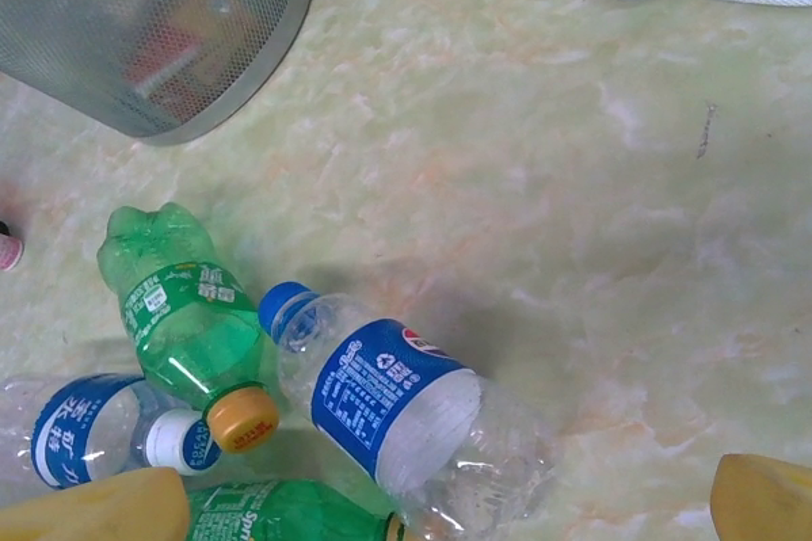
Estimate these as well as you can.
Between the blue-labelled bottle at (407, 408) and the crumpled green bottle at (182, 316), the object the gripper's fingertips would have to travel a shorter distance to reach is the blue-labelled bottle.
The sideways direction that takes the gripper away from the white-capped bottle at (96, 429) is right.
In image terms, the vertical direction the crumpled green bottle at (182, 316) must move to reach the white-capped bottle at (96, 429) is down.
